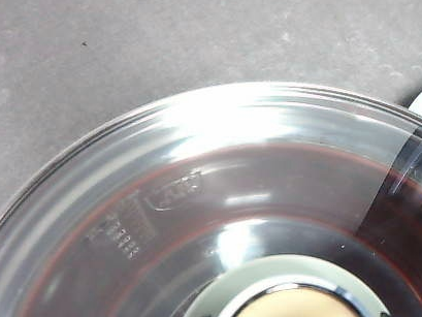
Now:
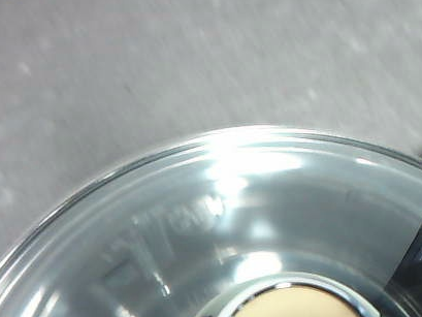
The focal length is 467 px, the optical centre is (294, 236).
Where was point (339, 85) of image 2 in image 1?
[314, 24]
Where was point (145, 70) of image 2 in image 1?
[101, 21]
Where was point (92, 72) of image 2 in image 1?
[42, 28]
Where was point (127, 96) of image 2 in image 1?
[84, 52]
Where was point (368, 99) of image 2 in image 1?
[346, 38]
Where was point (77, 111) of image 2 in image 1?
[32, 73]
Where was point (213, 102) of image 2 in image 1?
[178, 53]
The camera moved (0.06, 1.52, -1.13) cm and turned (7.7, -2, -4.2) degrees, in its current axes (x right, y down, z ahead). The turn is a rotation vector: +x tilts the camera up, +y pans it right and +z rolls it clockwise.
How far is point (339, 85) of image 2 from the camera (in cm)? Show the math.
In image 1: (314, 24)
Lens distortion: small
With the camera's turn undone = (314, 24) rotated by (-7.7, 2, 4.2) degrees = (342, 98)
Disparity in y = 98 - 85 = 13 px
Pixels from centre = 98 - 236 = -138 px
Depth = (focal length * move down - pixels from centre * move ahead) / disparity = (467 * 1.52 - (-138) * (-1.13)) / 13 = (709.84 - 155.94) / 13 = 553.9 / 13 = 42.6 cm
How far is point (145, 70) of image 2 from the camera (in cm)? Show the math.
In image 1: (101, 21)
Lens distortion: small
With the camera's turn undone = (101, 21) rotated by (-7.7, 2, 4.2) degrees = (142, 83)
Disparity in y = 83 - 70 = 13 px
Pixels from centre = 83 - 236 = -153 px
Depth = (focal length * move down - pixels from centre * move ahead) / disparity = (467 * 1.52 - (-153) * (-1.13)) / 13 = (709.84 - 172.89) / 13 = 536.95 / 13 = 41.3 cm
